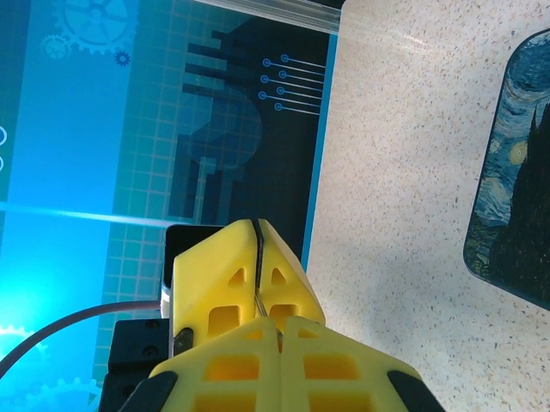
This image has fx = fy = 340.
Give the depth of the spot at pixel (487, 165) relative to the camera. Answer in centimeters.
18.5 cm
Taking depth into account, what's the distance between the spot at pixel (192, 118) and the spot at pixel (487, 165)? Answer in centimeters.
62.8 cm
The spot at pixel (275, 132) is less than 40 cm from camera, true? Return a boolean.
false
